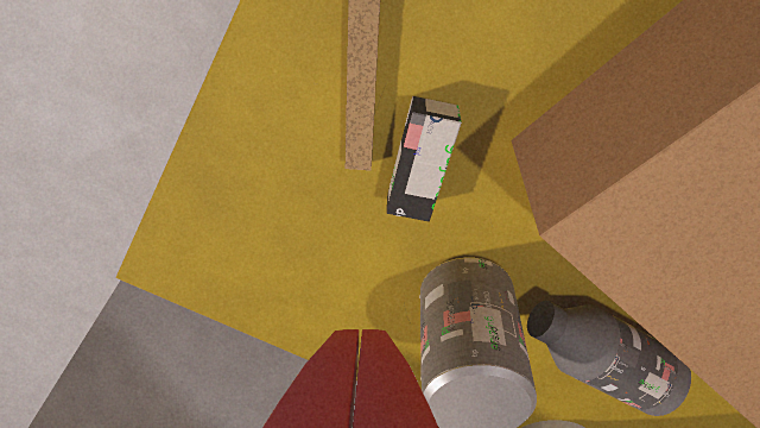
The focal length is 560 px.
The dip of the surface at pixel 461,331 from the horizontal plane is 90°.
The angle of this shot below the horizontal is 54°.
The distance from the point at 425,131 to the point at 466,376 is 15.2 centimeters.
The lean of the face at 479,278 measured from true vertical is 0°.
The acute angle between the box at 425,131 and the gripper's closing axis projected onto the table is 77°.
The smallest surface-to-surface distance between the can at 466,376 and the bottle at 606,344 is 1.1 centimeters.
